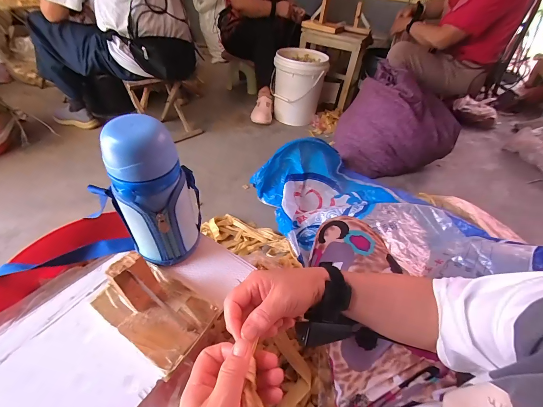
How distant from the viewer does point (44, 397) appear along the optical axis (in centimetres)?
27.0

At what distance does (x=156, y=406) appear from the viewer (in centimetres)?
31.9

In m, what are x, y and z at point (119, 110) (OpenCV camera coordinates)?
(-0.830, -0.511, 1.422)

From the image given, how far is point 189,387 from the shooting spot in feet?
0.740

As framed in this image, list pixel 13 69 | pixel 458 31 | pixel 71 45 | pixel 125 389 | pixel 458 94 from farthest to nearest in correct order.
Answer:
pixel 13 69
pixel 458 94
pixel 458 31
pixel 71 45
pixel 125 389

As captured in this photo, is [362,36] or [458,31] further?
[362,36]

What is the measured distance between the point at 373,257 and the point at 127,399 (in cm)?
37.6

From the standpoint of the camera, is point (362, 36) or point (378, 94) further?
point (362, 36)

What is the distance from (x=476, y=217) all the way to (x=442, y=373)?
2.271ft

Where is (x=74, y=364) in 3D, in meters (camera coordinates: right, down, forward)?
(-0.222, 0.182, 0.293)

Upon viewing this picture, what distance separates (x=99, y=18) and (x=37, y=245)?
979 millimetres

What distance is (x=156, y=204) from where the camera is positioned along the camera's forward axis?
31.9cm

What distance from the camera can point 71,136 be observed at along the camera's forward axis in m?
1.273

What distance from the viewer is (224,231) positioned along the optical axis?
2.934 feet

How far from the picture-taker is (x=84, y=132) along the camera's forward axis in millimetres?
1291

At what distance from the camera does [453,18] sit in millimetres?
1196

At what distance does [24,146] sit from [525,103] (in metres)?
3.208

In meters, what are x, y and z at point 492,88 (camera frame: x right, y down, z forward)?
(1.690, -0.880, 1.985)

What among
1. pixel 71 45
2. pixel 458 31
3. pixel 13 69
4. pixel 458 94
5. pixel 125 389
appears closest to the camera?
pixel 125 389

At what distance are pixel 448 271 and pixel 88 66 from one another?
1413mm

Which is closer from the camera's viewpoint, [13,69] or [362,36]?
[362,36]

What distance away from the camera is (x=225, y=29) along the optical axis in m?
1.518

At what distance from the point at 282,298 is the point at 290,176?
28.39 inches
